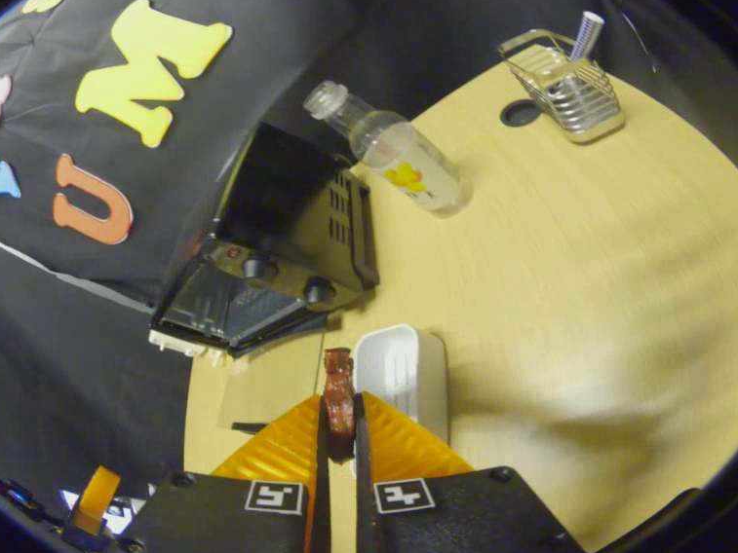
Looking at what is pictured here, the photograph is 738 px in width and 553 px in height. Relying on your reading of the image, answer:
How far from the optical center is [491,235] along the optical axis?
29.4cm

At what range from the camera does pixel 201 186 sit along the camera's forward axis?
626 mm

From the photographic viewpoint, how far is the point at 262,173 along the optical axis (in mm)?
287

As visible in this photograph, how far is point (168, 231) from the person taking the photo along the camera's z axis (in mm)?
727

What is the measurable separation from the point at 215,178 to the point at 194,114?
0.186 meters

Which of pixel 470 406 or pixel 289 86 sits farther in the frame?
pixel 289 86

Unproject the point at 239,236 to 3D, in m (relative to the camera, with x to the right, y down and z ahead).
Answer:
(-0.104, -0.037, 0.232)

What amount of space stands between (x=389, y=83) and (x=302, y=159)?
283 millimetres

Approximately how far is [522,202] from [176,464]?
56.45 inches

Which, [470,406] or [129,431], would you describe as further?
[129,431]

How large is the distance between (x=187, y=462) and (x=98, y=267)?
2.813 ft

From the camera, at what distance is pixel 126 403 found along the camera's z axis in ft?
2.402

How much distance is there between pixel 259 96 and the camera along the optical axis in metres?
0.464

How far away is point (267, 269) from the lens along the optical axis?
252mm

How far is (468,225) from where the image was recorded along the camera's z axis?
0.320m

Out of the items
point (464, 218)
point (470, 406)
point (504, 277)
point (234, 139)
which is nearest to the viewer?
point (470, 406)

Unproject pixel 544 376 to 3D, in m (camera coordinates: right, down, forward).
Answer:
(0.137, 0.085, 0.199)

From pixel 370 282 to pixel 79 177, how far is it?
843mm

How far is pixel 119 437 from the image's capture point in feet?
2.384

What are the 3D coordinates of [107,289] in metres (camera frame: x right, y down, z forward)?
(-1.047, 0.062, 0.922)

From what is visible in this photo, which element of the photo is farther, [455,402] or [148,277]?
[148,277]

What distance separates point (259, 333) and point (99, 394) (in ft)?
2.787

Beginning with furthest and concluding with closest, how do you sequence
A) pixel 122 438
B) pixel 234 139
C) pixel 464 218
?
pixel 122 438 → pixel 234 139 → pixel 464 218
